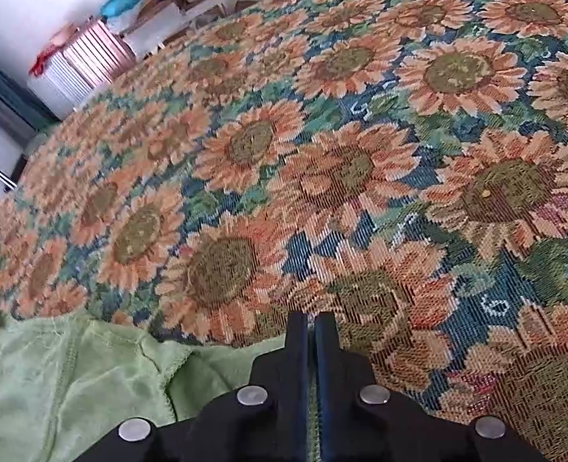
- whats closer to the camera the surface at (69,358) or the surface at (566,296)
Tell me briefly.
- Looks like the surface at (566,296).
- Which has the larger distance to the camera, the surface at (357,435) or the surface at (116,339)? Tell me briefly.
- I'd go with the surface at (116,339).
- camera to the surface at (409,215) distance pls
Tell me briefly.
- Close to 6.3 inches.
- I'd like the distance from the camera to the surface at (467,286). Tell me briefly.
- Its depth is about 5.1 inches.
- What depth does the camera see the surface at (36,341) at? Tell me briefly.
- The surface at (36,341) sits about 8.5 inches away.
